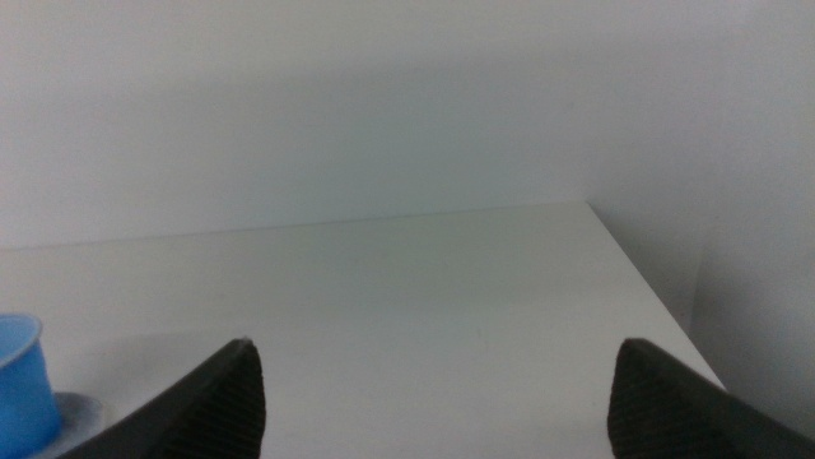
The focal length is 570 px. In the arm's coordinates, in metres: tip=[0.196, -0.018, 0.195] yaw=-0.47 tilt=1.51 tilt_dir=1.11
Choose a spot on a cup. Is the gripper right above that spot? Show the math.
Cup: at (19, 384)
Spot straight below the gripper: below the picture
Offset right in the picture ≈ -0.248 m
Offset up in the picture ≈ 0.176 m
Picture right, in the arm's axes = (cos(yaw), sin(yaw)) = (cos(-0.47), sin(-0.47)) = (0.892, -0.453)
Picture up, in the arm's axes = (-sin(yaw), cos(yaw)) = (0.453, 0.892)
Move = offset right × picture right + offset up × picture up = -0.248 × (0.892, -0.453) + 0.176 × (0.453, 0.892) = (-0.141, 0.269) m
New position = tip + move = (0.196, -0.018) + (-0.141, 0.269) = (0.055, 0.251) m
Distance to move = √((-0.141)² + 0.269²) = 0.304 m
Lined up (within 0.02 m)? 0.304 ≥ 0.02, so no
